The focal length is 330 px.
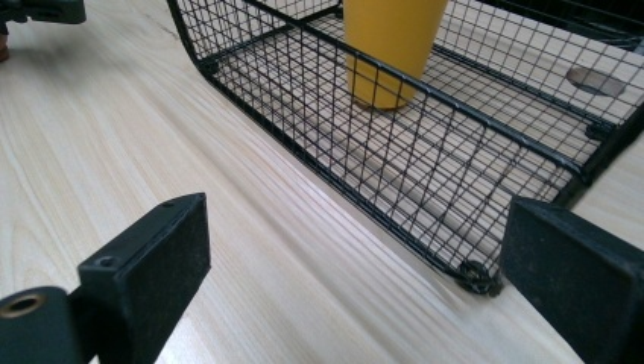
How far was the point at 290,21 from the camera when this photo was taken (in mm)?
171

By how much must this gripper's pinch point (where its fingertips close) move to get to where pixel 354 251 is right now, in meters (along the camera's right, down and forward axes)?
(0.011, 0.036, 0.088)

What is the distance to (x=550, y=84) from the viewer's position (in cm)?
30.6

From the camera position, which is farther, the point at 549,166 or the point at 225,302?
the point at 549,166

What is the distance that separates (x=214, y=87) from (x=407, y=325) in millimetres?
257

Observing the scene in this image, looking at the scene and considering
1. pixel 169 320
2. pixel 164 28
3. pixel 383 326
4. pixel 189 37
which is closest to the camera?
pixel 169 320

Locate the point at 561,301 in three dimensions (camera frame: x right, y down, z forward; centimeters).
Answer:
(5.2, 2.6, 7.2)

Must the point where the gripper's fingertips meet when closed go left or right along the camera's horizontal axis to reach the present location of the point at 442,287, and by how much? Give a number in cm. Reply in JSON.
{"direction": "right", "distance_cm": 5.9}

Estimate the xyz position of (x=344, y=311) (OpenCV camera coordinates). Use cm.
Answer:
(1.2, 7.0, 17.8)

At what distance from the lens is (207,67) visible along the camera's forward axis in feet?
1.054

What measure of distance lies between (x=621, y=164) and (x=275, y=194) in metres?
0.256

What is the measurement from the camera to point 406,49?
22.8cm

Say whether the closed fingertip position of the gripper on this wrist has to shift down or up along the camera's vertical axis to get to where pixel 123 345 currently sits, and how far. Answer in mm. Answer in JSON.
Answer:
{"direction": "down", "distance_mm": 22}

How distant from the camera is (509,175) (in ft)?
0.762

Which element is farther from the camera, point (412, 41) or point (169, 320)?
point (412, 41)

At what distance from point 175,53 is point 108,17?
0.471 feet

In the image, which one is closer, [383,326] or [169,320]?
[169,320]

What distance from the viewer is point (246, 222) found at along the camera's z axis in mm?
214

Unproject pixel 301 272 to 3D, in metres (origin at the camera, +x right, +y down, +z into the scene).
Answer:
(-0.012, 0.053, 0.192)

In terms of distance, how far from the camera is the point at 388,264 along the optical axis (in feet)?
0.639

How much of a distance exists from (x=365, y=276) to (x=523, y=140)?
114 mm

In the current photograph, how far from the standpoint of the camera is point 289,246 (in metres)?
0.203

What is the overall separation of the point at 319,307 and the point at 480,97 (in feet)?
0.755

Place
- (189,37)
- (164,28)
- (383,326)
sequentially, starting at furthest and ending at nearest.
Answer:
1. (164,28)
2. (189,37)
3. (383,326)

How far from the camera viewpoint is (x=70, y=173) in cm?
24.4

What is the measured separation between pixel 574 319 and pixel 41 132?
358 millimetres

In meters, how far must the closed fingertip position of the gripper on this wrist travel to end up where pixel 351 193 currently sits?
0.109
